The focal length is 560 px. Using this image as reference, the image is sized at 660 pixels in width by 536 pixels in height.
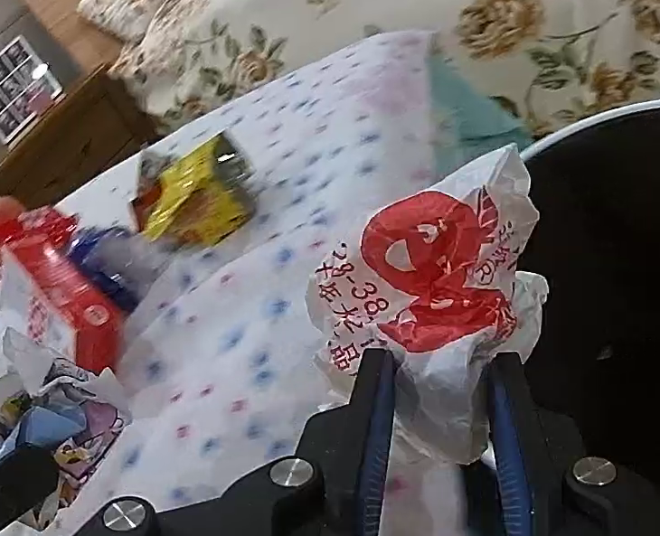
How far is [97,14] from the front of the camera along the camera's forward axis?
1.507m

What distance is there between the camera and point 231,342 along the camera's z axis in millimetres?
255

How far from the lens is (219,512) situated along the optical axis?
0.074 m

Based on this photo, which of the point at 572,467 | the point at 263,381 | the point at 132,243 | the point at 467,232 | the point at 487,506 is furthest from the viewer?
the point at 132,243

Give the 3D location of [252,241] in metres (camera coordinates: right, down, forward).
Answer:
(-0.042, -0.014, 0.302)

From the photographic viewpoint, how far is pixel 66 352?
0.264 m

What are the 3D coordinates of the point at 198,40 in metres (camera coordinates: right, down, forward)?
(-0.337, -0.539, 1.252)

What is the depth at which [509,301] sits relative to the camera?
115 mm

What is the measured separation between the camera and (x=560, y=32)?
0.731 m

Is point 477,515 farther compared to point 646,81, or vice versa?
point 646,81

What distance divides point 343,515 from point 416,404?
0.045 m

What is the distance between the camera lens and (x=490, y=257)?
115 mm

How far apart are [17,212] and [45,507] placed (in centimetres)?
40.3

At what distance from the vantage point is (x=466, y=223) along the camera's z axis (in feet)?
0.375

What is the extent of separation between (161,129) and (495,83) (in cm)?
101.2

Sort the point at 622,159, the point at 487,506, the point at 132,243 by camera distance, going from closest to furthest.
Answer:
the point at 487,506
the point at 622,159
the point at 132,243

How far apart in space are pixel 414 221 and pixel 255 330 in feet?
0.479

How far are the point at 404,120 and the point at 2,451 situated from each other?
28.5 centimetres

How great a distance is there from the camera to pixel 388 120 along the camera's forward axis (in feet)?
1.075

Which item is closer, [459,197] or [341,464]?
[341,464]

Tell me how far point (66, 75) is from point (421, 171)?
165.6 cm

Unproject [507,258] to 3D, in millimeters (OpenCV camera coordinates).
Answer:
(38, -2, 115)

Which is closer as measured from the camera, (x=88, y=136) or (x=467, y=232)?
(x=467, y=232)
